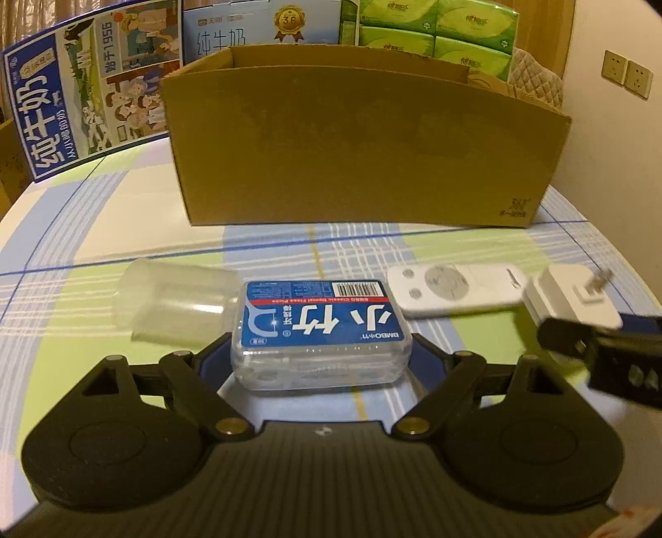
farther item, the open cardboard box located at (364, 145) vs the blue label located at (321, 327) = open cardboard box
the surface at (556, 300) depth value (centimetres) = 14
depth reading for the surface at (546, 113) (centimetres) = 18
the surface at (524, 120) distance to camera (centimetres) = 19
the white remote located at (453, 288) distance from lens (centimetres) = 19
